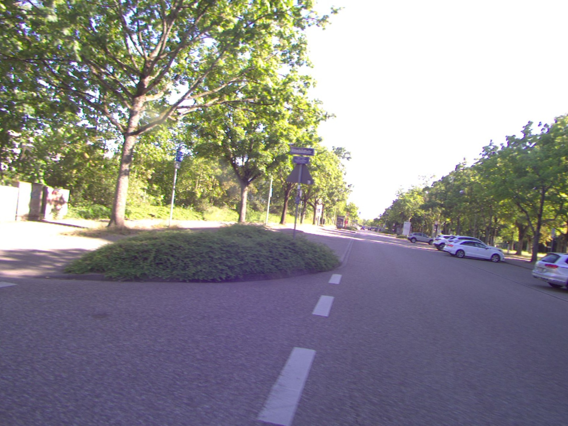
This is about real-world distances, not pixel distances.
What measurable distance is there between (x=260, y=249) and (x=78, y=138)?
26.0 feet

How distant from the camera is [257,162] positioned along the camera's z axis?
780 inches

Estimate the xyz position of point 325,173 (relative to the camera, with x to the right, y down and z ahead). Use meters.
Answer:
(3.98, -3.70, 33.76)

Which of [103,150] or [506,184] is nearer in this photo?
[103,150]

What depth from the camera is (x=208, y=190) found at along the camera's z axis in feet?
91.0

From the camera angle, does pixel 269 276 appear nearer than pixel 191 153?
Yes

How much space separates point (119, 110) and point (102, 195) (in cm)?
563

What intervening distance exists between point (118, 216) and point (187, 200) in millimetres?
12338

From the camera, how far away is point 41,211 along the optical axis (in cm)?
1153

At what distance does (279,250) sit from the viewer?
9098mm

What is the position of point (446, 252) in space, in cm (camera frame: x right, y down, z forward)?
(1302, 302, 2714)

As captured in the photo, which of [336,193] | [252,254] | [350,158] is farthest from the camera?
[336,193]

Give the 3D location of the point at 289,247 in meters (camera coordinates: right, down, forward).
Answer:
(0.15, 0.93, 9.58)

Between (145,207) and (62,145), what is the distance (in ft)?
16.7

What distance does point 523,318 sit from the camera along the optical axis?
23.9 feet

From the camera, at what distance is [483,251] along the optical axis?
25.7m

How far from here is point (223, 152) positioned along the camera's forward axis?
2140 cm

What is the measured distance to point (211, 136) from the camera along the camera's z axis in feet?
66.3

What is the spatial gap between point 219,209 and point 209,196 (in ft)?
4.13

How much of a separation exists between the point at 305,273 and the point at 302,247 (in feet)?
2.44

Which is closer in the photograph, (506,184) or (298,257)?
(298,257)

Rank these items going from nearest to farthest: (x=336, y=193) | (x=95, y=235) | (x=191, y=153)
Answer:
(x=95, y=235)
(x=191, y=153)
(x=336, y=193)

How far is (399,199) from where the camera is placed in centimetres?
6793
